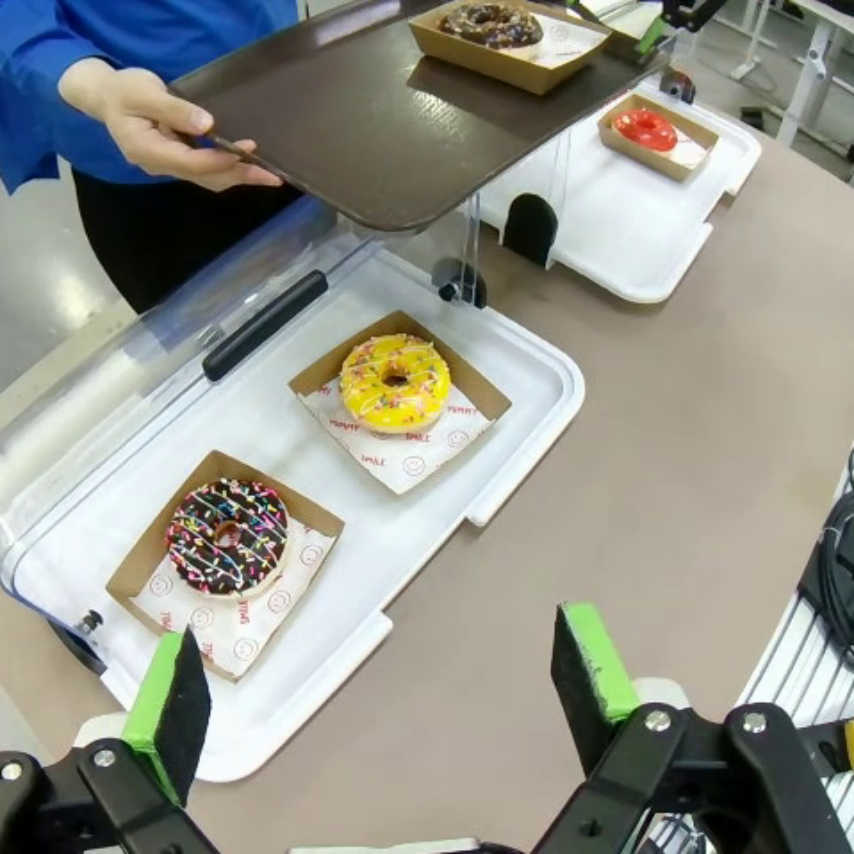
Give me the width of the yellow donut seen at (393, 377), please. Measure in inches. Answer in JSON.
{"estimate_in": 3.6}
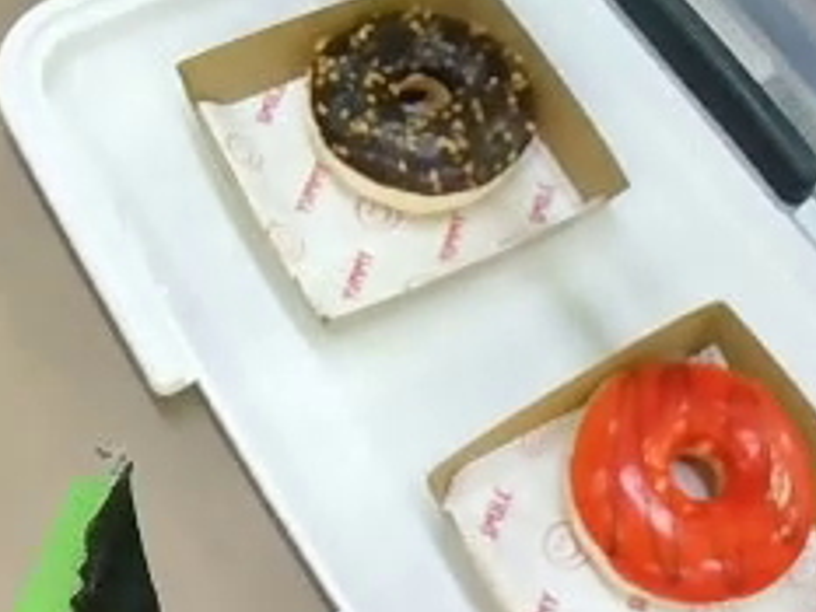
Give me the width of the chocolate donut seen at (418, 99), please. Measure in inches. Answer in JSON.
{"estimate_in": 3.5}
